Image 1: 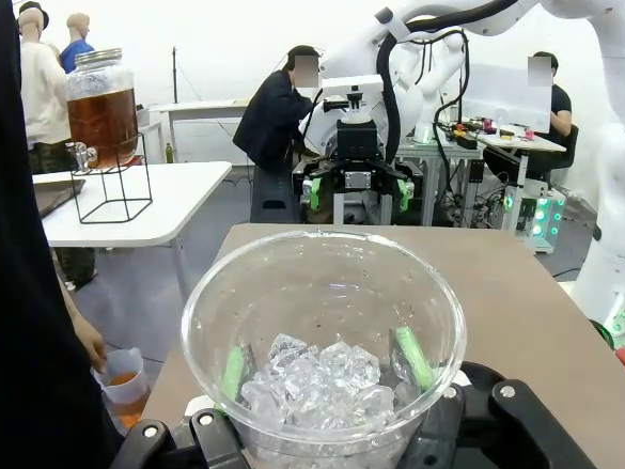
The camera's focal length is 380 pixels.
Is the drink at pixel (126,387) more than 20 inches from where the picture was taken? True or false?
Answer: true
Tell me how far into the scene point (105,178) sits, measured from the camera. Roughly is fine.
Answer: 41 inches
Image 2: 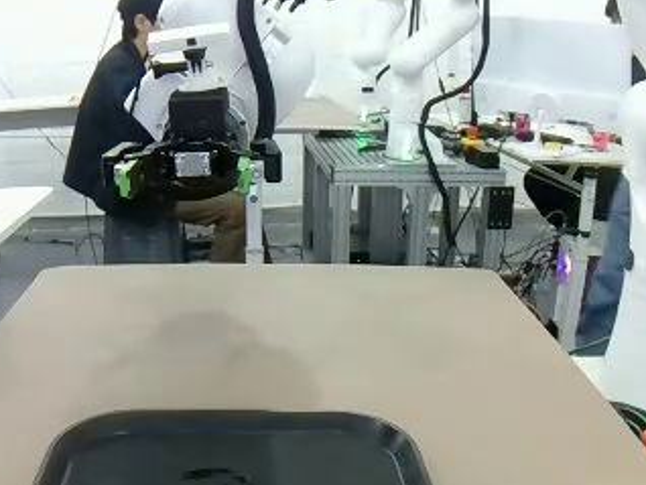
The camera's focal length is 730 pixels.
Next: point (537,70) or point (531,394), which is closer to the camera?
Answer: point (531,394)
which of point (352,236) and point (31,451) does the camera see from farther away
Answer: point (352,236)
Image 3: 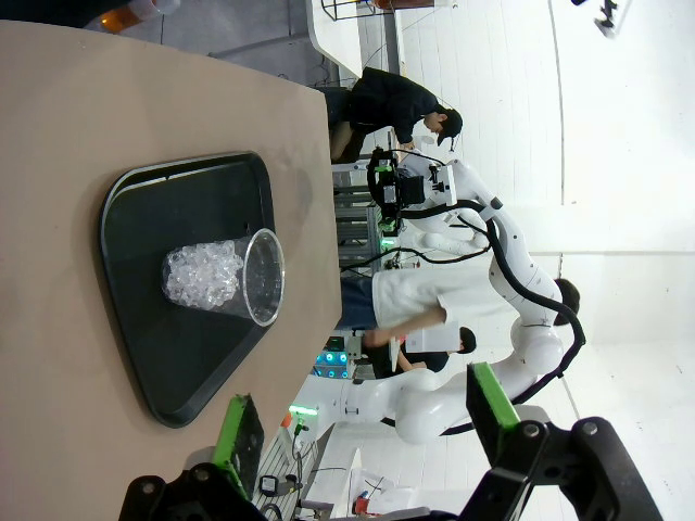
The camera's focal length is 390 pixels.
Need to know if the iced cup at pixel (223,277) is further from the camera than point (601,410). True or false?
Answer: false
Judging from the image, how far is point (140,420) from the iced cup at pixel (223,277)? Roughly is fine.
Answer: 7 inches
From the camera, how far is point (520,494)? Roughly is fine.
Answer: 3 inches
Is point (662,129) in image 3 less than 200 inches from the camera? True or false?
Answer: true
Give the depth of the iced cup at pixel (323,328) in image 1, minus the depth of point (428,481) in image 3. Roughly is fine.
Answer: -107 inches
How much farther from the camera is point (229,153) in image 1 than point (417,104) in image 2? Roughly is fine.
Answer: 52 inches
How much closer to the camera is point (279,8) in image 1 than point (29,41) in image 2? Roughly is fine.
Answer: 20 inches
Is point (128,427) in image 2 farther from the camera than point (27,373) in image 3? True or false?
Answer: true
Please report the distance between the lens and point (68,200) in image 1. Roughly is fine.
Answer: 36 inches
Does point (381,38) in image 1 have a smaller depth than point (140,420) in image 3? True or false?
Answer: false
